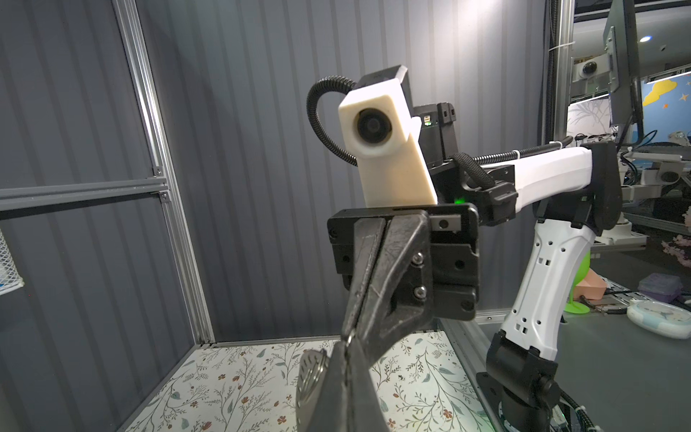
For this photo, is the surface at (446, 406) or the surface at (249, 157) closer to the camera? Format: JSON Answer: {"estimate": "surface at (446, 406)"}
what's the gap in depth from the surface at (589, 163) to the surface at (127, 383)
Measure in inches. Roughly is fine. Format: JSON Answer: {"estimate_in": 8}
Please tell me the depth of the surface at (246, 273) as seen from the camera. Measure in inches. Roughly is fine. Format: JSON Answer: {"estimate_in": 29}
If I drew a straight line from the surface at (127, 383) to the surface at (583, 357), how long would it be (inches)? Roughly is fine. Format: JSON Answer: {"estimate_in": 39}
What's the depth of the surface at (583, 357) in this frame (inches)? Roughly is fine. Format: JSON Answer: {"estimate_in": 20}
